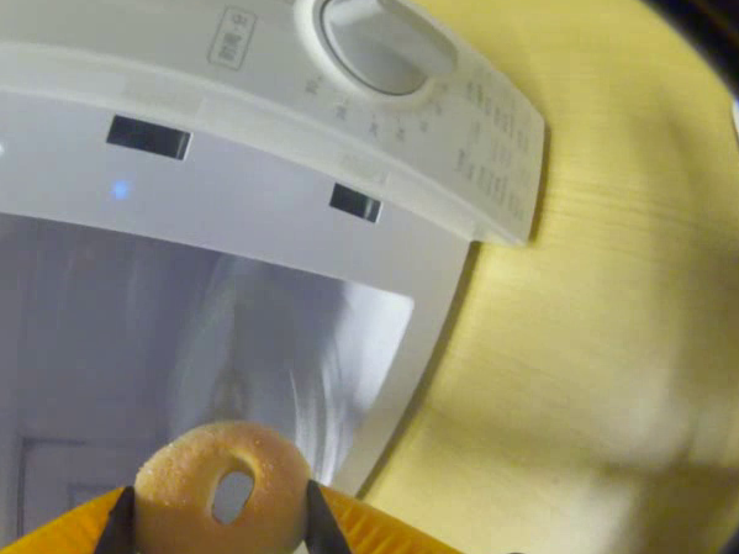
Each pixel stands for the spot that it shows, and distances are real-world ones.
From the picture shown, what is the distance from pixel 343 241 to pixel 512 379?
0.395 feet

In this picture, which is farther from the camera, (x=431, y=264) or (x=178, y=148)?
(x=431, y=264)

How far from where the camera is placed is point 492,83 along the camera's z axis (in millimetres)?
140

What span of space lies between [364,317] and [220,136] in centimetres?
13.2

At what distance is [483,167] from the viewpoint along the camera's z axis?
142mm

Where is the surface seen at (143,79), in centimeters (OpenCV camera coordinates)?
(-4.5, -5.5, 7.1)

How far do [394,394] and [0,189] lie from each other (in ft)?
0.651

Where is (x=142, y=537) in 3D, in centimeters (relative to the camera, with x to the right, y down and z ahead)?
(-6.3, 9.3, 8.3)

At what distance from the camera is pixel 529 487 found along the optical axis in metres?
0.165

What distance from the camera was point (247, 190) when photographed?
0.392ft

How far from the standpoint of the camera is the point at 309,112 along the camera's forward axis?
0.093 metres

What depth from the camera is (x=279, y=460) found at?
12.3 centimetres

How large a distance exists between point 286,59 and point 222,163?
44 mm

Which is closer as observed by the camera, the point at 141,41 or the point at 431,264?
the point at 141,41

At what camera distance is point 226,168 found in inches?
4.44

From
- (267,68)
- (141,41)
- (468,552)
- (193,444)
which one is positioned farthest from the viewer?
(468,552)

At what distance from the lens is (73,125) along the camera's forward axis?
3.06 inches
